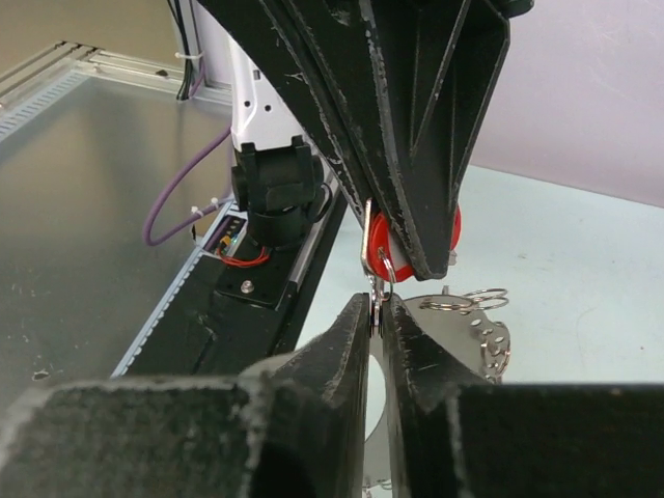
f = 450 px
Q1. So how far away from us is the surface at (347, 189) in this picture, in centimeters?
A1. Its depth is about 12.5 cm.

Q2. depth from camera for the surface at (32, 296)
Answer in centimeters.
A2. About 49.9 cm.

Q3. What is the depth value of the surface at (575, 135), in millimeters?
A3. It's 667 mm away.

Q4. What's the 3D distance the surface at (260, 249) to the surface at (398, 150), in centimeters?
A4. Around 43.6 cm, point to point.

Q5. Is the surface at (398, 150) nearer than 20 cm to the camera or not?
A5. yes

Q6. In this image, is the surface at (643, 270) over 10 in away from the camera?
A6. yes

